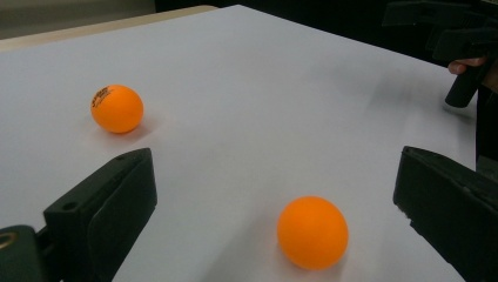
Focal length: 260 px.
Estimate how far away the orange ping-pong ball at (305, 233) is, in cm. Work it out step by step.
True size ≈ 3.9 cm
Opposite edges: (277, 233), (348, 233)
Size in the image = 348 − 277 = 71 px
Depth = focal length × true size / size in the image = 260 × 3.9 / 71 = 14.3 cm
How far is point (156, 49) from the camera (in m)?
0.363
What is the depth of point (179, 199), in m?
0.180
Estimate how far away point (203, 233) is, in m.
0.163
